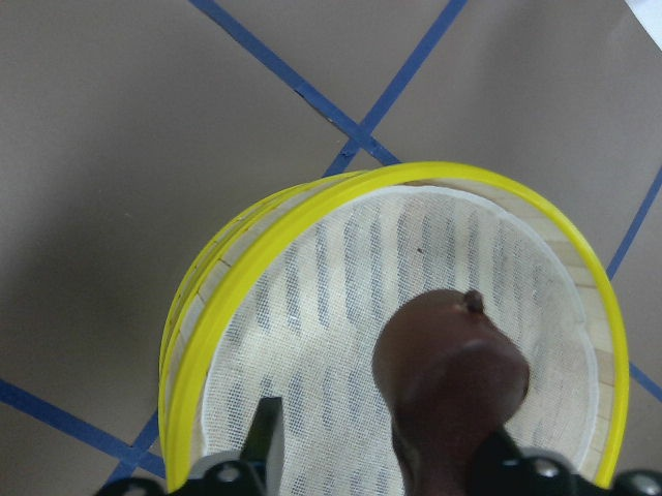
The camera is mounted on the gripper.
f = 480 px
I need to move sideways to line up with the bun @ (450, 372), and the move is 1.8 cm right.
